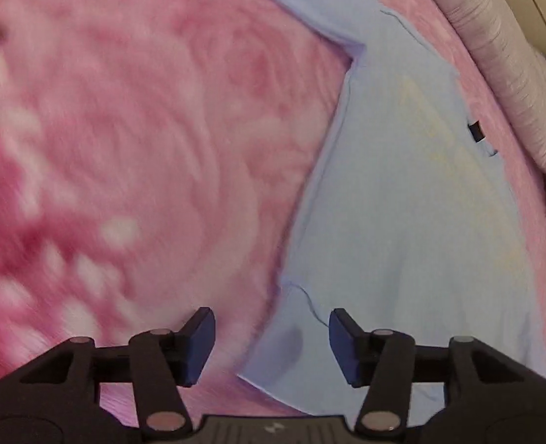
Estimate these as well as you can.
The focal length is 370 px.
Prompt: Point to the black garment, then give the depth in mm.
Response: Not in this picture

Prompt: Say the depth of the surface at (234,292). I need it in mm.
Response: 181 millimetres

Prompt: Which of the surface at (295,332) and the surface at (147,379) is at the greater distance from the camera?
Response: The surface at (295,332)

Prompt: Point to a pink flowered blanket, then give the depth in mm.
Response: (109,134), 154 millimetres

